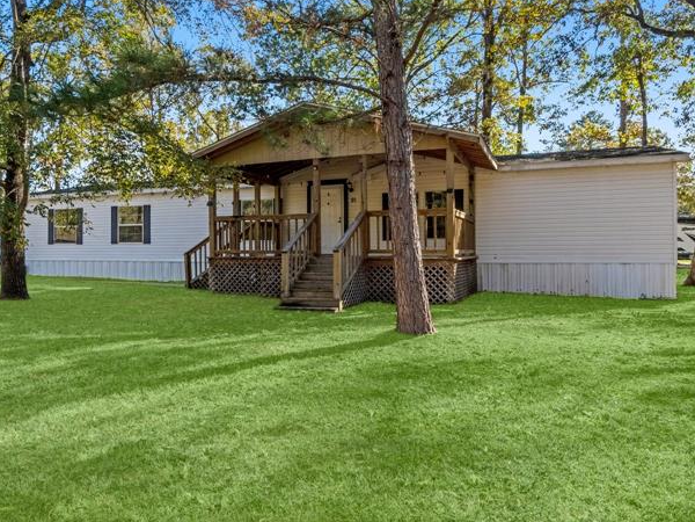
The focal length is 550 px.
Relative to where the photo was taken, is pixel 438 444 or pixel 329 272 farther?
pixel 329 272

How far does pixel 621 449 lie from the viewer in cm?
329

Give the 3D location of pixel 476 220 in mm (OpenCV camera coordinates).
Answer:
(3321, -1015, 14071)

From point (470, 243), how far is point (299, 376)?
31.0ft

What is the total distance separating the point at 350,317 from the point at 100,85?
197 inches

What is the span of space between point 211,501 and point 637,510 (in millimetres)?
2036

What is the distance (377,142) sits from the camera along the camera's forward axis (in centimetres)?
1109

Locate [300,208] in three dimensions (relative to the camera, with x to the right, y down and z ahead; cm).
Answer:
(-130, -145, 1513)

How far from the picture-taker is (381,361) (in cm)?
572

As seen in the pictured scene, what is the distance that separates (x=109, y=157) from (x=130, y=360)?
133 inches

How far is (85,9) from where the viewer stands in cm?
844

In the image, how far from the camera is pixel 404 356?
5930mm

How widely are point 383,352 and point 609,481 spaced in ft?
11.4

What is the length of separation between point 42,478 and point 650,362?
17.8ft

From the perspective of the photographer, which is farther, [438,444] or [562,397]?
[562,397]

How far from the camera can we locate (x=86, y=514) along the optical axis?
2.54 meters

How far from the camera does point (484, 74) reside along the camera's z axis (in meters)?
16.8

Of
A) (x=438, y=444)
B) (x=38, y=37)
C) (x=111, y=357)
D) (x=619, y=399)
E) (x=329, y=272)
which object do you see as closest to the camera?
(x=438, y=444)

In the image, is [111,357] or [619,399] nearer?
[619,399]

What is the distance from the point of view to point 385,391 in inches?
181

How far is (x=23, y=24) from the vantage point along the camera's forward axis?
8424mm

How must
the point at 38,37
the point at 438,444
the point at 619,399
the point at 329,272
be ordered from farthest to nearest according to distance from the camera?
1. the point at 329,272
2. the point at 38,37
3. the point at 619,399
4. the point at 438,444

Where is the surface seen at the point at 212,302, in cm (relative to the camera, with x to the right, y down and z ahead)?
(-280, 86, 1127)
